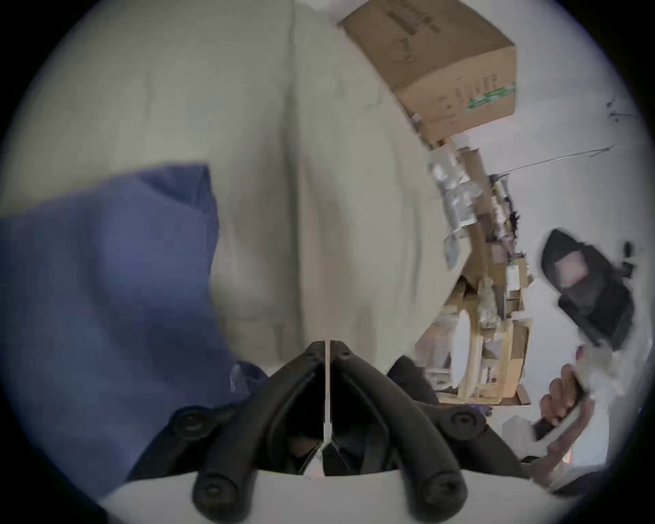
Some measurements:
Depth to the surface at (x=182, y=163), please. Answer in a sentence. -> It's roughly 8.2cm from the lens.
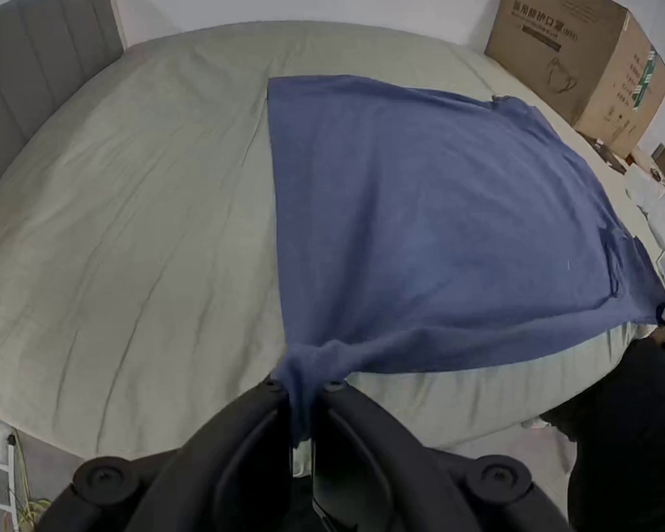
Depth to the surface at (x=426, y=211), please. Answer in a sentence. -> It's roughly 26.9cm from the lens.
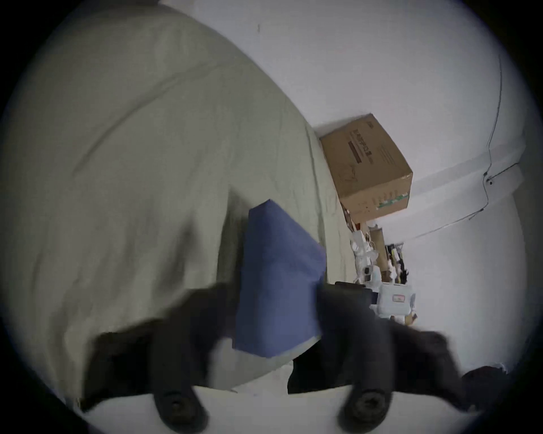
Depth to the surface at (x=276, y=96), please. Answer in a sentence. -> It's roughly 60.9cm from the lens.
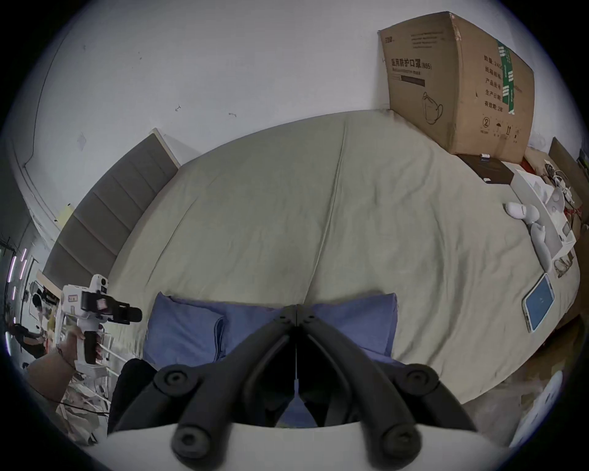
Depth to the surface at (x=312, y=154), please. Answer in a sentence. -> It's roughly 52.6cm from the lens.
